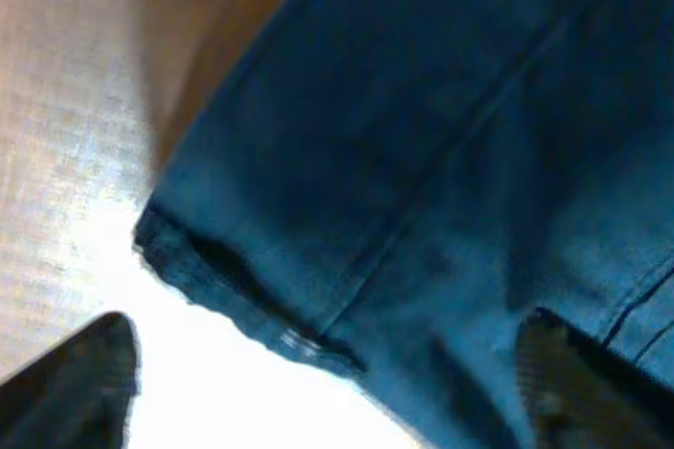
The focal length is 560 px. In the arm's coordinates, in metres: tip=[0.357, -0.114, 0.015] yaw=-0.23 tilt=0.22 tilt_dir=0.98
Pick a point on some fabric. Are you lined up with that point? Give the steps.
Fabric: at (540, 114)
Spot straight below the gripper: (316, 295)
Gap right in the image: about 0.042 m
Gap up in the image: about 0.036 m
Image right, in the arm's axes = (cos(yaw), sin(yaw)) = (cos(-0.23), sin(-0.23)) = (0.974, -0.228)
Image up, in the arm's axes = (-sin(yaw), cos(yaw)) = (0.228, 0.974)
Move = gap right * image right + gap up * image up = 0.042 * (0.974, -0.228) + 0.036 * (0.228, 0.974) = (0.049, 0.025) m
New position = tip + move = (0.357, -0.114) + (0.049, 0.025) = (0.406, -0.089) m
Length of the move = sqrt(0.049^2 + 0.025^2) = 0.055 m
Lined up (within 0.02 m)? 0.055 >= 0.02, so no
